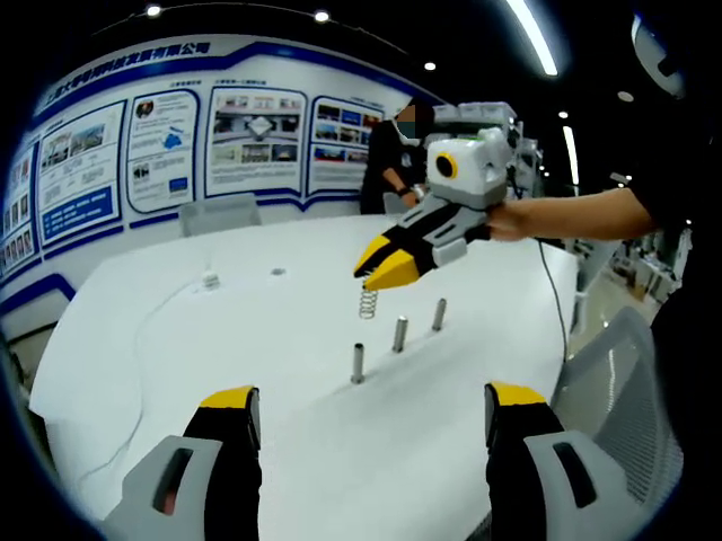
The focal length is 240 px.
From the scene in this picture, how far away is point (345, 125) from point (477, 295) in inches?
96.04

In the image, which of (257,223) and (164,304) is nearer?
(164,304)

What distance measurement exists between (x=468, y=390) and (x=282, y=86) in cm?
254.1

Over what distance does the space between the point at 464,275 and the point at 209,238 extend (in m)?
0.936

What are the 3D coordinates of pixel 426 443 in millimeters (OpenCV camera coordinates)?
(62, 174, 199)

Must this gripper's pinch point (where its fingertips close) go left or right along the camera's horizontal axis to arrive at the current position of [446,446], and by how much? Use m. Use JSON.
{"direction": "right", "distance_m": 0.078}

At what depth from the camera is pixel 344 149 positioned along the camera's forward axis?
7.676 ft

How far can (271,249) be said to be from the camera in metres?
0.708

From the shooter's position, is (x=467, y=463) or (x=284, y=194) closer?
(x=467, y=463)

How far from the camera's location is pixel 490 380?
281 mm

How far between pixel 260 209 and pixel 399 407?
2215 mm

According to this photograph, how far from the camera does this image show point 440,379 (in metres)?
0.287

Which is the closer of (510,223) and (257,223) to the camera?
(510,223)

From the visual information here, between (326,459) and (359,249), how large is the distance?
2.125 ft

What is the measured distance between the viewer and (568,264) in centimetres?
90.5

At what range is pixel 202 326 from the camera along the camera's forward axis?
332mm

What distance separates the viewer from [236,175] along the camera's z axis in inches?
68.90

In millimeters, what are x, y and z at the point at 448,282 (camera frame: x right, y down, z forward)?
(204, 16, 581)

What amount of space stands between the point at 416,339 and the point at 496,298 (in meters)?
0.283

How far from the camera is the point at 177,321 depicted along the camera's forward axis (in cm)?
32.6

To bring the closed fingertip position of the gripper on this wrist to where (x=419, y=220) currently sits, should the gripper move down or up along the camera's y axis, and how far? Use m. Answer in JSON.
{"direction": "up", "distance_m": 0.116}

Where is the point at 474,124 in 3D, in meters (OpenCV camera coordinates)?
(1.143, -1.628, 2.002)

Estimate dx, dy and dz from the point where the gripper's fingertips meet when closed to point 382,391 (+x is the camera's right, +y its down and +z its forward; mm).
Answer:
(15, 82, 151)

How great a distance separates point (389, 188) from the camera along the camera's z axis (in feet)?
5.161

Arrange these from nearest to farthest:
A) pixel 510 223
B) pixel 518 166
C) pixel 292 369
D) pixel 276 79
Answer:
pixel 510 223 → pixel 292 369 → pixel 276 79 → pixel 518 166

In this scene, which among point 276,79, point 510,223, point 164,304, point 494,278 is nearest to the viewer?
point 510,223

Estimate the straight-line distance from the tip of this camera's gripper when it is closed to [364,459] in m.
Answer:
0.135
